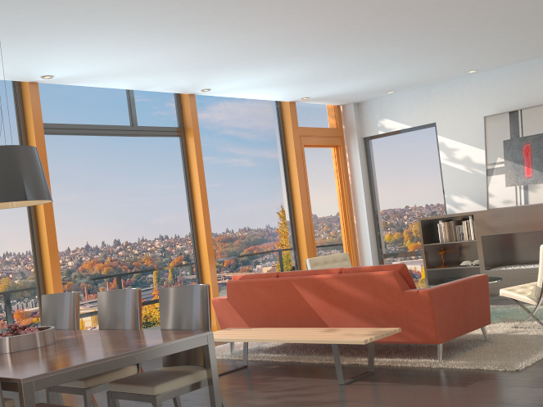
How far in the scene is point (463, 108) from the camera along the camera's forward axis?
418 inches

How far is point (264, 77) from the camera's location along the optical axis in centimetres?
911

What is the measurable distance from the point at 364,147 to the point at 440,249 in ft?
7.33

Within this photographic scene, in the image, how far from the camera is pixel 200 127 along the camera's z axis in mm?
9979

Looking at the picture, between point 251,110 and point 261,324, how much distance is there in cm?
452

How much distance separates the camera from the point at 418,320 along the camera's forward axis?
5.75 meters

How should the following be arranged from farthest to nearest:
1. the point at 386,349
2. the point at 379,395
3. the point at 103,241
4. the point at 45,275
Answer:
the point at 103,241
the point at 45,275
the point at 386,349
the point at 379,395

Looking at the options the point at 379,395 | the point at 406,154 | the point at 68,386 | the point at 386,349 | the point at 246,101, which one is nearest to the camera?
the point at 68,386

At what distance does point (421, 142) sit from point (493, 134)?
1.38 metres

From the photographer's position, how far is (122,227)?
8.91m

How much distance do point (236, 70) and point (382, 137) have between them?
386cm

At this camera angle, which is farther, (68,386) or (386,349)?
(386,349)

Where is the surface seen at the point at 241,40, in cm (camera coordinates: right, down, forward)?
(-30, -161, 726)

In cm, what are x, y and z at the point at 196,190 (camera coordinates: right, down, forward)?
(-97, -17, 964)

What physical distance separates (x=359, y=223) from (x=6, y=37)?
22.5ft

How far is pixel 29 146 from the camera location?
4594mm

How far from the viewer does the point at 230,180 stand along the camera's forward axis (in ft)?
33.7

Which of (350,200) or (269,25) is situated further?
(350,200)

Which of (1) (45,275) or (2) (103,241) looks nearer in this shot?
(1) (45,275)

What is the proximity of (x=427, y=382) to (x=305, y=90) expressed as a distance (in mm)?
5875

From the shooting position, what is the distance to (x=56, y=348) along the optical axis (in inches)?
172

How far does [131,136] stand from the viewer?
9.14 m

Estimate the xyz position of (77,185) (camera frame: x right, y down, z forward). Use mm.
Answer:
(-2228, -205, 8540)
